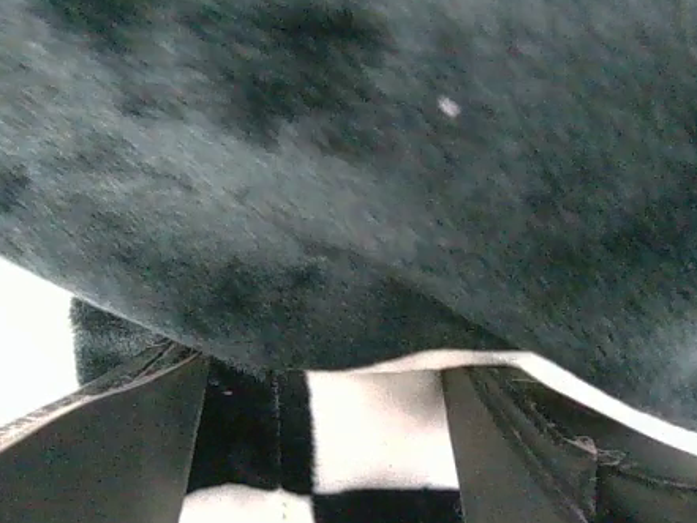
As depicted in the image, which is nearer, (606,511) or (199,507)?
(606,511)

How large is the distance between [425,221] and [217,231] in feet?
0.129

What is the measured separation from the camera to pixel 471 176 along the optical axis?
108 mm

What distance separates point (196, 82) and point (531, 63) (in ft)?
0.182

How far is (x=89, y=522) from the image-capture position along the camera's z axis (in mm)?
75

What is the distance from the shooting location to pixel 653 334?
0.113 m

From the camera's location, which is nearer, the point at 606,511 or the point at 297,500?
the point at 606,511

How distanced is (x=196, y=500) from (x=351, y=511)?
0.114 ft

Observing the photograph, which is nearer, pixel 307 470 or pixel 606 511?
pixel 606 511

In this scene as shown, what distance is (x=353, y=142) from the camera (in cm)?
10.7

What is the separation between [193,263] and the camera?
0.120 m

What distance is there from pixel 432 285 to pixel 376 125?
31mm

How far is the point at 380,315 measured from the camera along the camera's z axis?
12.0 centimetres

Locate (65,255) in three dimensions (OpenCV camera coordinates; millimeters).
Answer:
(-54, -1, 117)

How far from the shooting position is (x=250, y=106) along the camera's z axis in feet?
0.349

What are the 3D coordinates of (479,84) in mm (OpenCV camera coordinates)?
(22, -29, 104)

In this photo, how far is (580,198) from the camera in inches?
4.33

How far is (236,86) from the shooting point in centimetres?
10.5

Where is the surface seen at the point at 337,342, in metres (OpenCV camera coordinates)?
(-0.002, 0.016, 0.123)

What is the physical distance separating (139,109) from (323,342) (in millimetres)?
55

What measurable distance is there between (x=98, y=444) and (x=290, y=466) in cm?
6.0
